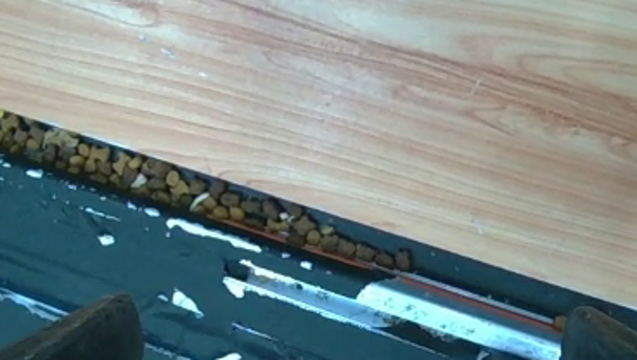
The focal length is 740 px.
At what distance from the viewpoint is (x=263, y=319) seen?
31.4 centimetres

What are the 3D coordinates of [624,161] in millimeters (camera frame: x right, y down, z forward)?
(105, -6, 246)

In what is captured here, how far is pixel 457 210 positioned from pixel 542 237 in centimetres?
3.2

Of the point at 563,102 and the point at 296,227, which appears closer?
the point at 563,102

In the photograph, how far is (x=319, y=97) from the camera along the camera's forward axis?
0.915ft

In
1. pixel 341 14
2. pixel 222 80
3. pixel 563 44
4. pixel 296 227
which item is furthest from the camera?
pixel 296 227

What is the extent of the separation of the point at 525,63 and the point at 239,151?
11.4 cm

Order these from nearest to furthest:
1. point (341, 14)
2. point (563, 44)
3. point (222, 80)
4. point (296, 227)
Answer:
point (563, 44) < point (341, 14) < point (222, 80) < point (296, 227)

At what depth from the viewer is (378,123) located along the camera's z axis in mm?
274

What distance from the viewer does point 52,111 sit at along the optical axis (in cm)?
32.2

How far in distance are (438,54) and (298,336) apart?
131 millimetres

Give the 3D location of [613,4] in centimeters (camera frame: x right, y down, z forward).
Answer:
(9.6, -5.7, 23.5)

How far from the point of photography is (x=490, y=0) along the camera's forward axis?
0.249m

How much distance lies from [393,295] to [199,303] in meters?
0.087

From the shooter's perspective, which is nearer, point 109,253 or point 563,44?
point 563,44

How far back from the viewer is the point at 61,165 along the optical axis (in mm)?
347

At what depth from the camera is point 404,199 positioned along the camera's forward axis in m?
0.277

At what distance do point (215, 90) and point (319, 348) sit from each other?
0.113 metres

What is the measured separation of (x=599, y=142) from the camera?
24.8 cm

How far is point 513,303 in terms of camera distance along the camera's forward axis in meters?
0.290

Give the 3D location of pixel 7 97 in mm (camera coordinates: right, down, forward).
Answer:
(-131, -34, 328)

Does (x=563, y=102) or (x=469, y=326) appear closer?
(x=563, y=102)

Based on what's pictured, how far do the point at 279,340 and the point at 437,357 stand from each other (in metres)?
0.068
